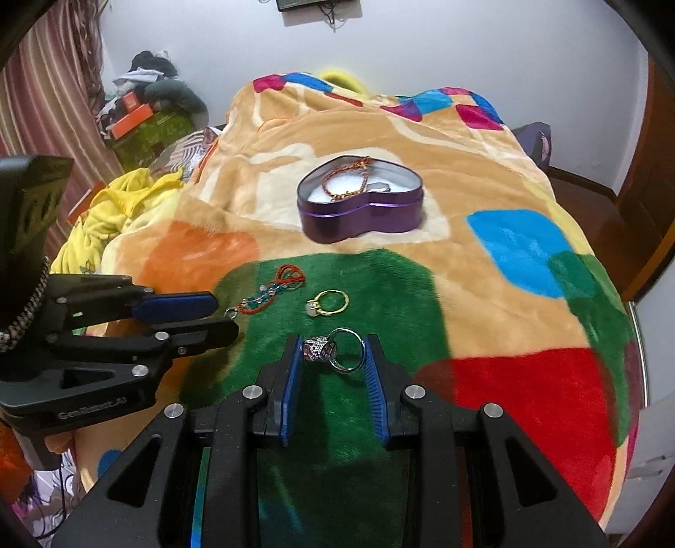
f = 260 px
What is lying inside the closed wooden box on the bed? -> The container is an open purple tin, with jewelry inside.
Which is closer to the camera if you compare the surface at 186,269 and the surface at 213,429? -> The surface at 213,429
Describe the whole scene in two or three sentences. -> A black gripper with blue pads holds a piece of jewelry above a bed covered with a colorful patchwork-patterned blanket. More jewelry and an open container lie on the blanket, and another gripper reaches in from the left. Behind the bed are a pale wall, a striped curtain and a pile of clothes and other items.
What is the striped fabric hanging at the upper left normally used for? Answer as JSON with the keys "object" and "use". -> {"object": "curtain", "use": "covering a window to block light and give privacy"}
